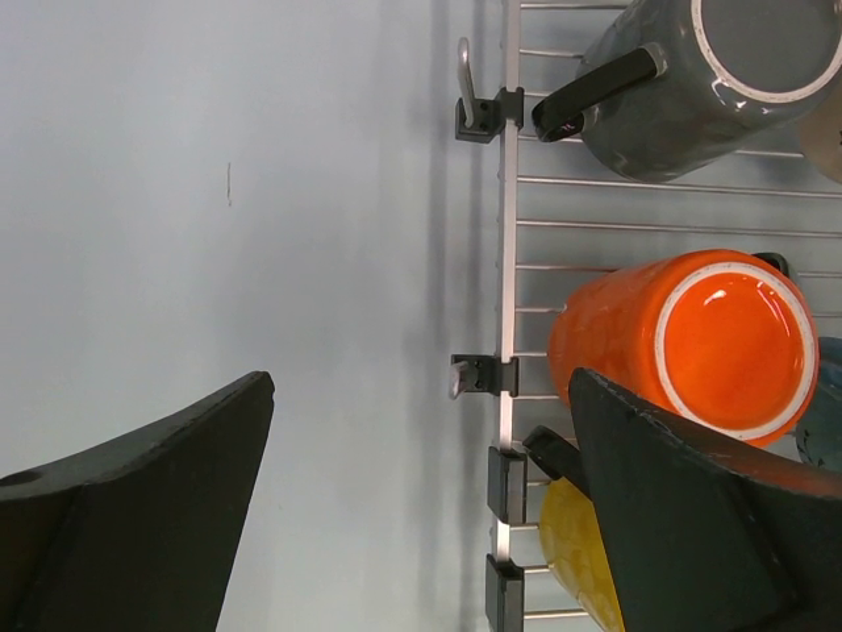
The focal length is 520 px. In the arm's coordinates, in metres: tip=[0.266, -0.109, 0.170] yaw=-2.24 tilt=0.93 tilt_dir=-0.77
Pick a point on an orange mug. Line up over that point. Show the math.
Orange mug: at (684, 342)
Where the gripper would land: (386, 360)
Error right in the image ≈ 0.108 m
Error up in the image ≈ 0.010 m
Image right, in the arm's axes = (cos(yaw), sin(yaw)) = (cos(-2.24), sin(-2.24)) = (-0.620, -0.784)
Image up, in the arm's axes = (-sin(yaw), cos(yaw)) = (0.784, -0.620)
Move = error right · image right + error up · image up = 0.108 · (-0.620, -0.784) + 0.010 · (0.784, -0.620) = (-0.059, -0.091) m
Goal = tip + move = (0.266, -0.109) + (-0.059, -0.091) = (0.207, -0.200) m
Length of the move = √((-0.059)² + (-0.091)²) = 0.108 m
Lined up already (within 0.02 m)? 0.108 ≥ 0.02, so no
